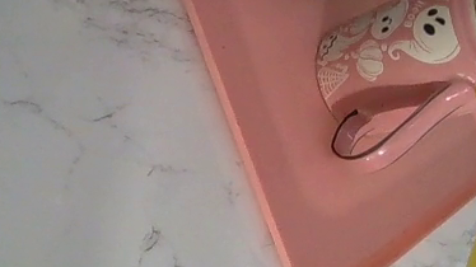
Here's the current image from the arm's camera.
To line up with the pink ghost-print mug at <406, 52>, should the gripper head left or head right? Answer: right
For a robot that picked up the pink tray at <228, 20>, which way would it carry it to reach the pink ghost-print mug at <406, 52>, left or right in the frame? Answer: right
